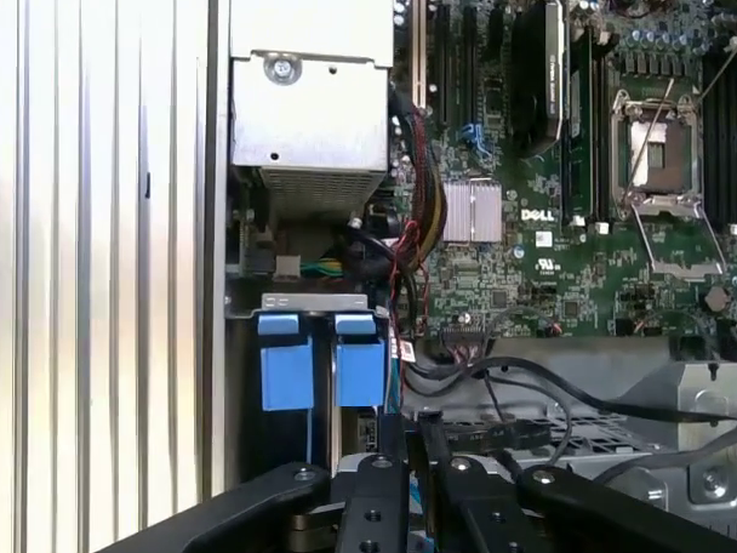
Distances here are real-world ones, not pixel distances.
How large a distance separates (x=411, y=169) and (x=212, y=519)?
295 millimetres

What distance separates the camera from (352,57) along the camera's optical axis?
196 millimetres

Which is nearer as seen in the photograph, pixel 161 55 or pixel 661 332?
pixel 161 55

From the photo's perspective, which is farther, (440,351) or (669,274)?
(669,274)

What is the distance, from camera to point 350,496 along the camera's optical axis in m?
0.091

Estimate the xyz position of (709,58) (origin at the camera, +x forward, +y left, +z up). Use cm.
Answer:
(38.8, -27.7, 17.6)

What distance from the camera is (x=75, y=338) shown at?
32.4 centimetres

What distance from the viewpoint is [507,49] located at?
1.177ft

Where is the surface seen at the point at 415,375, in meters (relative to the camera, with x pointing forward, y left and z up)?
(0.352, -0.034, -0.073)

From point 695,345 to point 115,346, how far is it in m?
0.443

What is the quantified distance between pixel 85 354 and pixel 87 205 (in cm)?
10.3

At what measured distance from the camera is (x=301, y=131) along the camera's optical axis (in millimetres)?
192

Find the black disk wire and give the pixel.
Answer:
(506, 435)

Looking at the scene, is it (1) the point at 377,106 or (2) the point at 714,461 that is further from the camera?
(2) the point at 714,461

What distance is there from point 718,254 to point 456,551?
39.9cm

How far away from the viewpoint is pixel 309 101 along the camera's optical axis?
0.635ft

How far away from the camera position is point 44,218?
32.5 cm

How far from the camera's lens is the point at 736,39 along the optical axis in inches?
14.88
